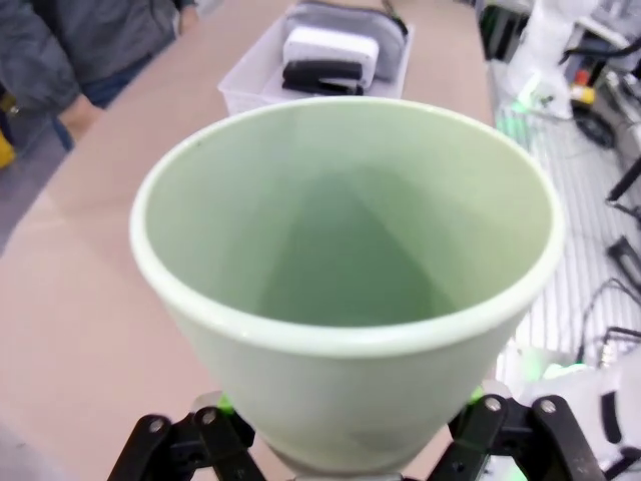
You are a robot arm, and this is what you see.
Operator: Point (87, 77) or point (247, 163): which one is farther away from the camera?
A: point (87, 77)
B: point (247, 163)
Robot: A
